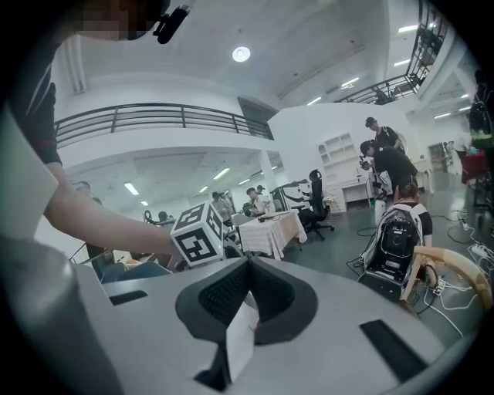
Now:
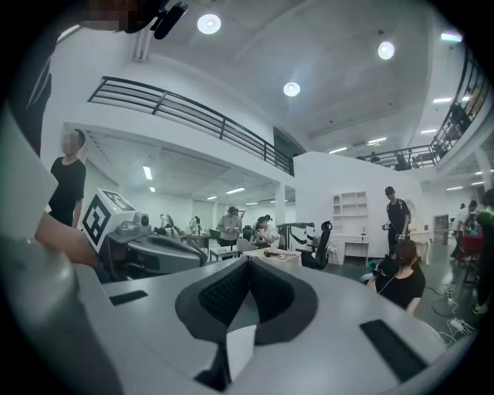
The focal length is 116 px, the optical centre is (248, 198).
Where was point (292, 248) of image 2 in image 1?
[289, 207]
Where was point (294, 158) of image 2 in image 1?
[268, 121]
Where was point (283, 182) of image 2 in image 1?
[264, 148]
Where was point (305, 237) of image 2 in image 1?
[300, 194]
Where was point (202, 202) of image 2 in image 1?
[197, 197]
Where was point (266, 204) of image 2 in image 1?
[258, 177]
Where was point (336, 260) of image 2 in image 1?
[338, 208]
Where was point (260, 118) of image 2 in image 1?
[220, 93]
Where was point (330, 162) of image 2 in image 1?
[306, 113]
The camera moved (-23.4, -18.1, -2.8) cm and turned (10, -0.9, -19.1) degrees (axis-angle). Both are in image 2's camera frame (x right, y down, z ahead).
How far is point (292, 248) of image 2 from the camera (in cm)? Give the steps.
Same point in image 1: (289, 207)
Lens distortion: small
Corrected for the turn = (289, 207) rotated by (-10, 0.9, 19.1) degrees = (284, 242)
Parallax in x = 284 - 292 = -8 px, too small to triangulate
Depth by eye ≈ 276.3 cm
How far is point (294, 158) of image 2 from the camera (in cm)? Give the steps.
Same point in image 1: (268, 121)
Lens distortion: too large to triangulate
Depth by eye ≈ 469.2 cm
